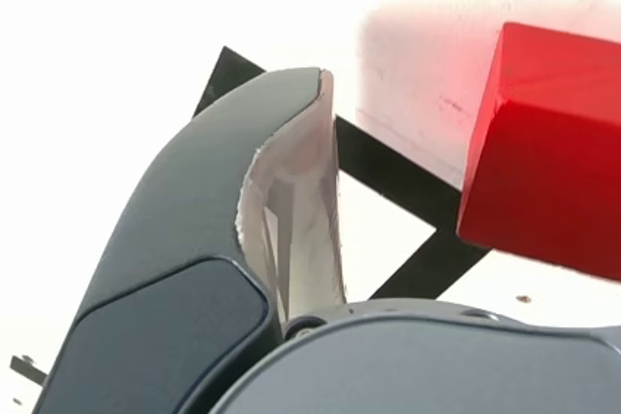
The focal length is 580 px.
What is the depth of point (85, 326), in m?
0.067
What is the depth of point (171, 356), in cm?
6.3
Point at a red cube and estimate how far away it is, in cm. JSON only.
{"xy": [587, 147], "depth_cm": 10.7}
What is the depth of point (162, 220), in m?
0.079
